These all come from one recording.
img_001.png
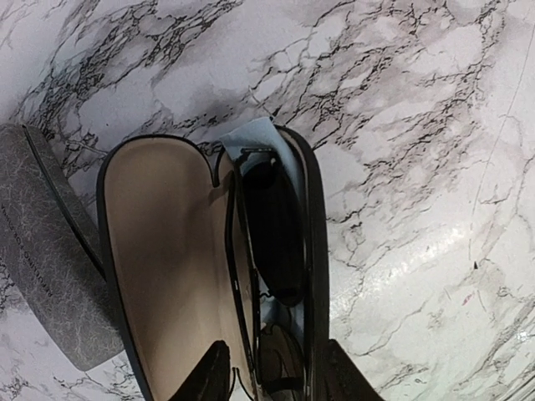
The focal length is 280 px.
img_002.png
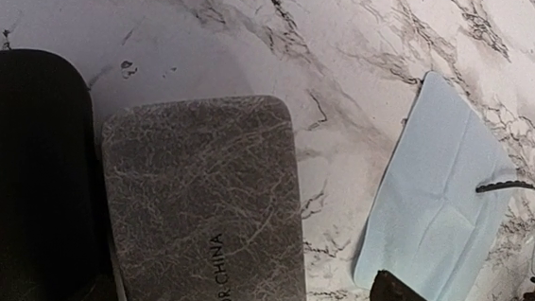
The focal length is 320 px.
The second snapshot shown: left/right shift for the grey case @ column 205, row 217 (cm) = left by 1.2
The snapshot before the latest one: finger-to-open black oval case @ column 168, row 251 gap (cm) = 6.5
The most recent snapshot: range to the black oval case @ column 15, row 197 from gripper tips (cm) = 8.2
